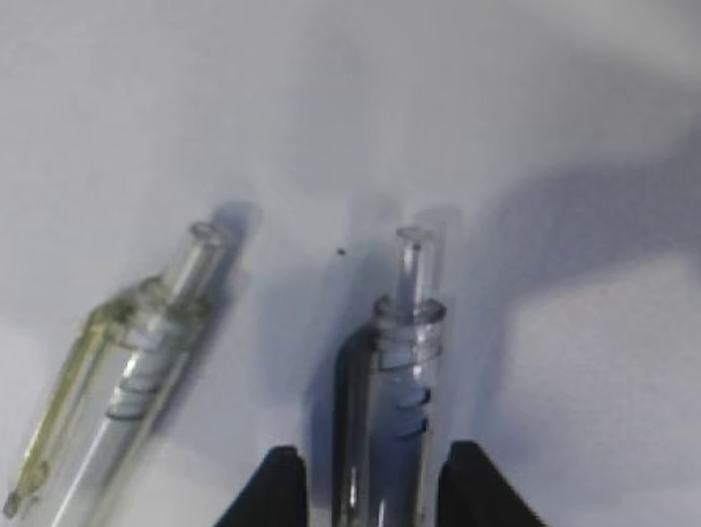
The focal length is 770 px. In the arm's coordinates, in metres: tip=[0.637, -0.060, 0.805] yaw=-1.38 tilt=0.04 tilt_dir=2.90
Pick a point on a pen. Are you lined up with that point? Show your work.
Pen: at (124, 365)
Where the gripper would land: (366, 467)
Gap right in the image: about -0.035 m
Gap up in the image: about 0.019 m
Image right, in the arm's axes = (cos(yaw), sin(yaw)) = (cos(-1.38), sin(-1.38)) = (0.190, -0.982)
Image up, in the arm's axes = (-sin(yaw), cos(yaw)) = (0.982, 0.190)
Move = gap right * image right + gap up * image up = -0.035 * (0.190, -0.982) + 0.019 * (0.982, 0.190) = (0.012, 0.038) m
Target = tip + move = (0.637, -0.060) + (0.012, 0.038) = (0.649, -0.022) m
Length of the move = sqrt(0.012^2 + 0.038^2) = 0.040 m
Lined up (within 0.02 m)? 0.040 >= 0.02, so no
